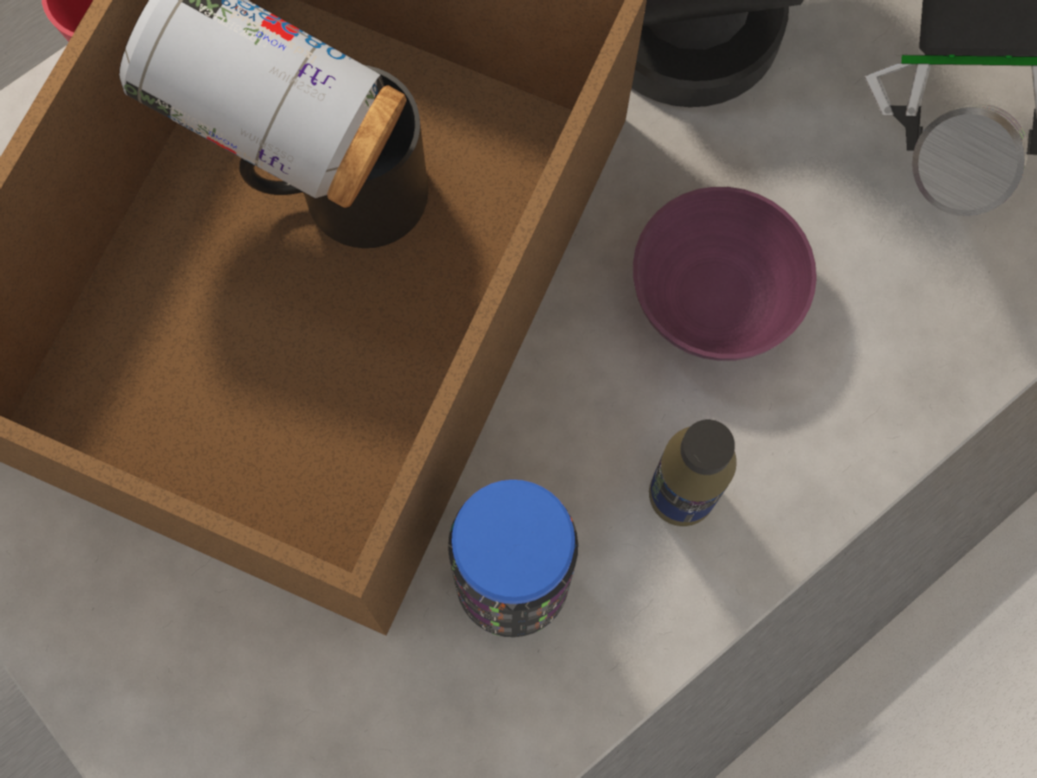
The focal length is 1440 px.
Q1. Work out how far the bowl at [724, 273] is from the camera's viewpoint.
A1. 99 centimeters

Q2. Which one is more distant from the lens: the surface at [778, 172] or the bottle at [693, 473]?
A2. the surface at [778, 172]

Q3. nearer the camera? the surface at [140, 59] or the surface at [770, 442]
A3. the surface at [140, 59]

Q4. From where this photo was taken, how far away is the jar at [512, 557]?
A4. 78 centimeters

